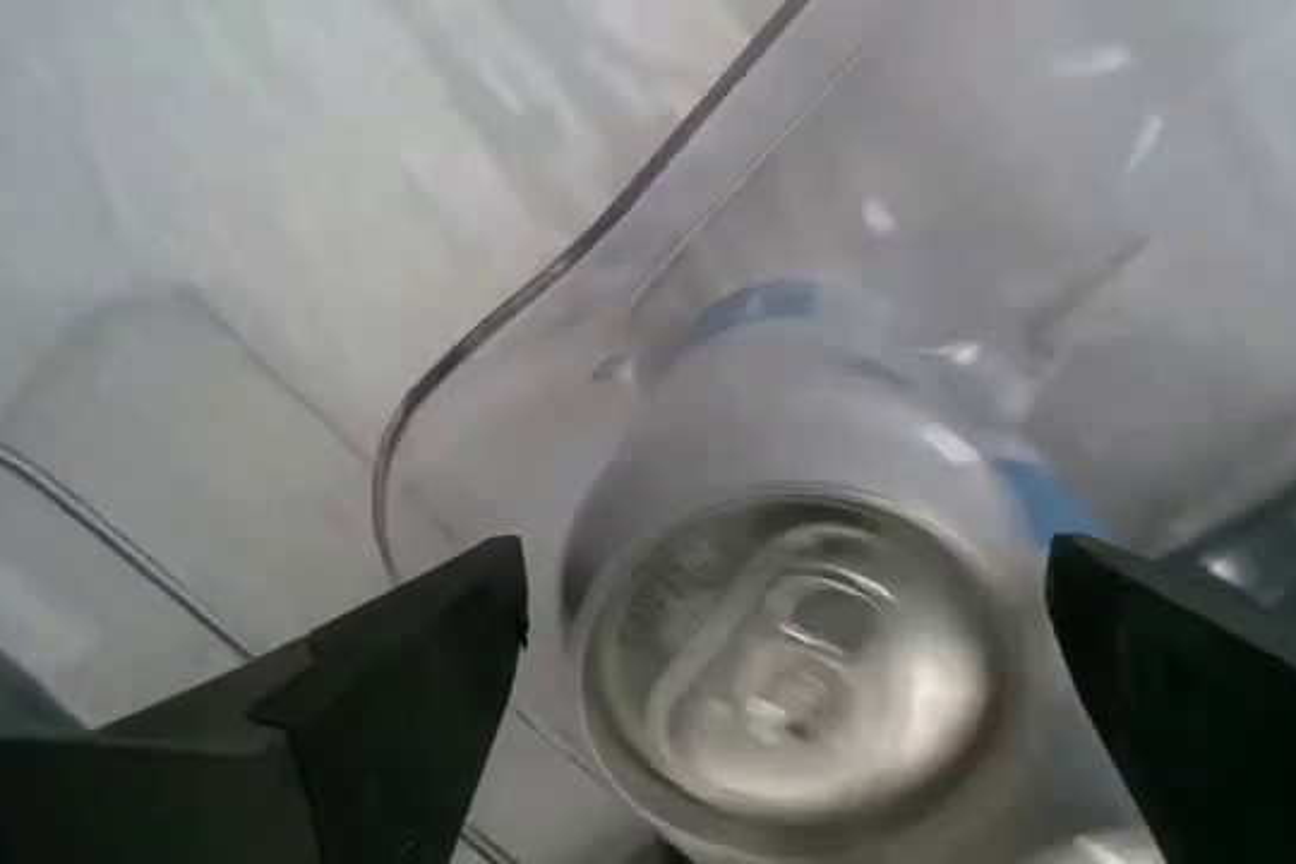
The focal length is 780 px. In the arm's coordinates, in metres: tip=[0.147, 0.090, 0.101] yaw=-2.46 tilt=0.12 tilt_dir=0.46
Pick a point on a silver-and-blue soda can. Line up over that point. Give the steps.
Silver-and-blue soda can: pixel (793, 649)
Spot straight below the gripper: (798, 565)
Offset right in the image ≈ 0.001 m
Offset up in the image ≈ -0.012 m
Image right, in the arm's axes = (cos(yaw), sin(yaw)) = (cos(-2.46), sin(-2.46)) = (-0.777, -0.630)
Image up, in the arm's axes = (-sin(yaw), cos(yaw)) = (0.630, -0.777)
Move = offset right · image right + offset up · image up = 0.001 · (-0.777, -0.630) + (-0.012) · (0.630, -0.777) = (-0.008, 0.009) m
New position = tip + move = (0.147, 0.090) + (-0.008, 0.009) = (0.139, 0.099) m
Distance to move = √((-0.008)² + 0.009²) = 0.012 m
Lined up to begin with (within 0.02 m)? 0.012 < 0.02, so yes
